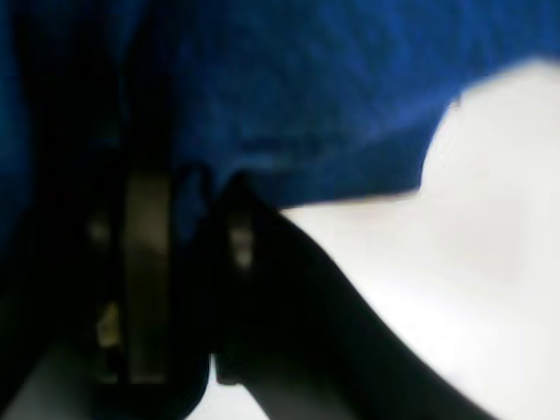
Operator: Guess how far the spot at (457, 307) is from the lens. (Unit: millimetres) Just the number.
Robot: 132
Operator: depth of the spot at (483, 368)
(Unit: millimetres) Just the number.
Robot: 136
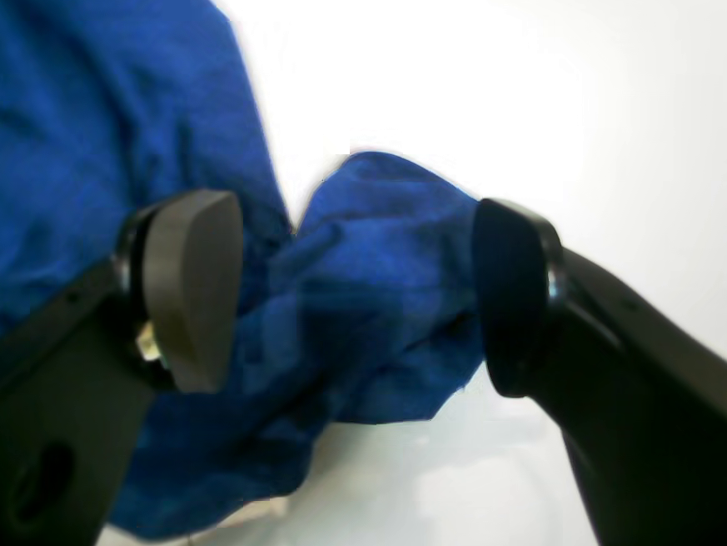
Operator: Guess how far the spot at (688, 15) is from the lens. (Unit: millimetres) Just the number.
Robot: 201
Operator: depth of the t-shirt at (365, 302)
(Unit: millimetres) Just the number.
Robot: 166
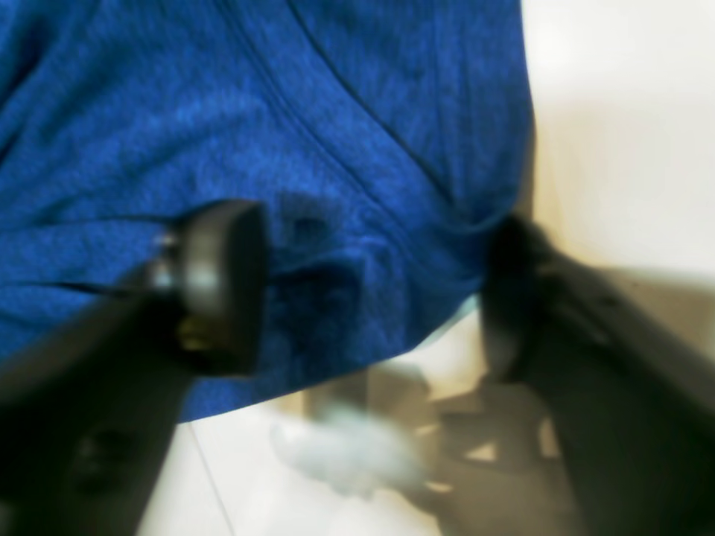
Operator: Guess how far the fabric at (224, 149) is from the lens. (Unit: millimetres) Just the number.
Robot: 125
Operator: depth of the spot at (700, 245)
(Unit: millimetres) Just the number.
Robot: 96
